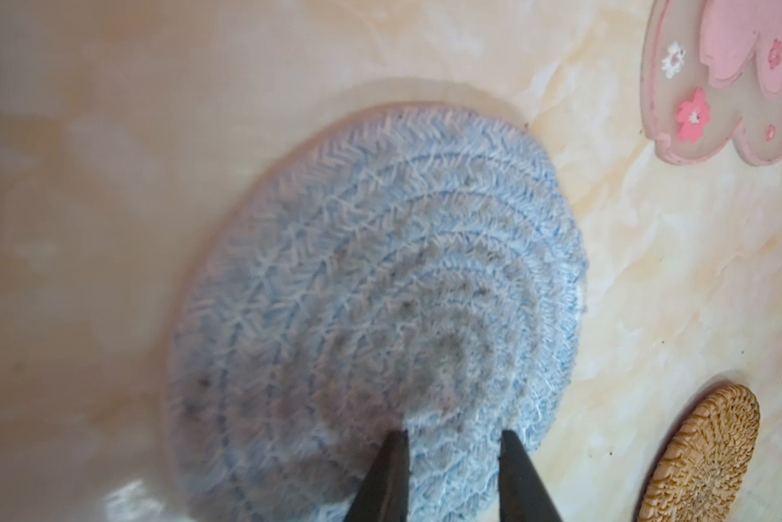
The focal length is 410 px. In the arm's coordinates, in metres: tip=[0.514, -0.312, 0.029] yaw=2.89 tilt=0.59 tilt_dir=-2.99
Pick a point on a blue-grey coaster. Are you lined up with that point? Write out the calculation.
Blue-grey coaster: pixel (376, 269)
Where the gripper would land: (431, 429)
Offset right in the image ≈ -0.013 m
Offset up in the image ≈ 0.042 m
Image right, in the arm's axes = (cos(yaw), sin(yaw)) = (cos(2.89), sin(2.89)) = (-0.969, 0.249)
Image up, in the arm's axes = (-sin(yaw), cos(yaw)) = (-0.249, -0.969)
Move = offset right * image right + offset up * image up = -0.013 * (-0.969, 0.249) + 0.042 * (-0.249, -0.969) = (0.002, -0.044) m
New position = tip + move = (0.514, -0.312) + (0.002, -0.044) = (0.516, -0.356) m
Distance to move = sqrt(0.002^2 + (-0.044)^2) = 0.044 m
Lined up (within 0.02 m)? 0.044 >= 0.02, so no
